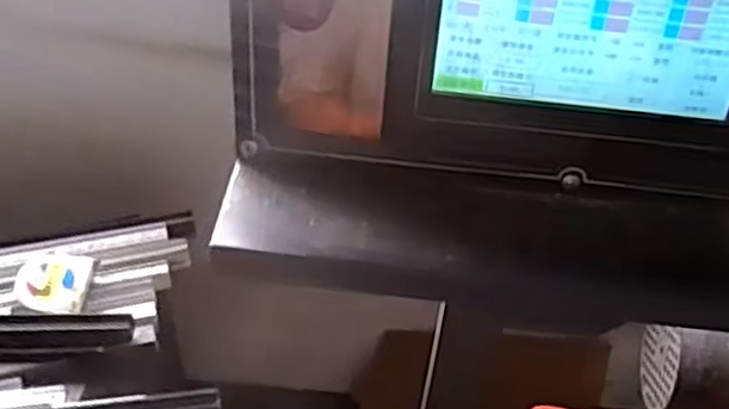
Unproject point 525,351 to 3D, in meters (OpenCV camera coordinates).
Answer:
(0.277, 0.252, 1.348)

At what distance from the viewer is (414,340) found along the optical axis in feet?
4.437

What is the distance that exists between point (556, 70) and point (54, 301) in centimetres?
57.6

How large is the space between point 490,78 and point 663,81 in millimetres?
89

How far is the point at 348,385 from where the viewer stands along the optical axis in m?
1.379

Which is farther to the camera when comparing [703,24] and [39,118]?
[39,118]

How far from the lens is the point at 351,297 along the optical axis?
4.527ft

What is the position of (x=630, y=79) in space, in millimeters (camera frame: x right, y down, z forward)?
(137, -64, 409)

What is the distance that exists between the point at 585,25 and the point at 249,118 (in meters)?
0.183

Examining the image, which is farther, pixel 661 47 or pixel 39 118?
pixel 39 118

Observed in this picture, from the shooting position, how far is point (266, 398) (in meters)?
1.401

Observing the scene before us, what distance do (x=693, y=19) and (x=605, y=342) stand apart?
96.3cm

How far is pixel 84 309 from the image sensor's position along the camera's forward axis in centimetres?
80.0

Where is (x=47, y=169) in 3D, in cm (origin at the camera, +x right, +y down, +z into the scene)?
(-64.4, -6.7, 168.6)

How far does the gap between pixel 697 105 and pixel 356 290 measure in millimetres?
1000

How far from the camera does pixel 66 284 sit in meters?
0.799

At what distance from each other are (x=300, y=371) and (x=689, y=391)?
0.796 m

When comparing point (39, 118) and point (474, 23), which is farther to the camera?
point (39, 118)

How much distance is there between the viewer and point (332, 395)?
1391mm

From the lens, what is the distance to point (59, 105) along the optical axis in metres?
1.589

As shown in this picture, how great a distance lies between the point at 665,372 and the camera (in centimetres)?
77.4
